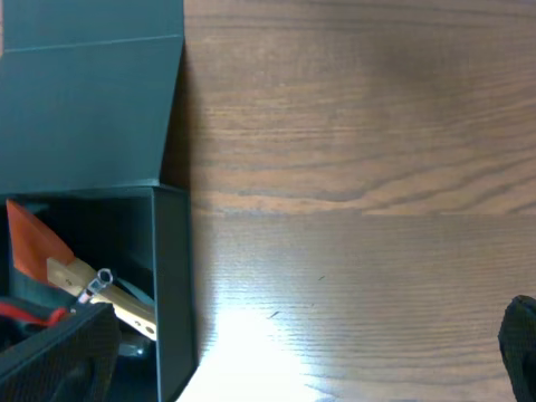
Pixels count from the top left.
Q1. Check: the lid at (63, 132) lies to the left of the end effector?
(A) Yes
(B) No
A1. A

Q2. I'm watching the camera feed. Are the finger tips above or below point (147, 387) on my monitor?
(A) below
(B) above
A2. B

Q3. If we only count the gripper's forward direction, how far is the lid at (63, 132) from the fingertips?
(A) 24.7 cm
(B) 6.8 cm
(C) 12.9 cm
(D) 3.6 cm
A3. A

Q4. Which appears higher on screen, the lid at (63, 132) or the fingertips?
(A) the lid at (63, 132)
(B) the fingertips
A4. A

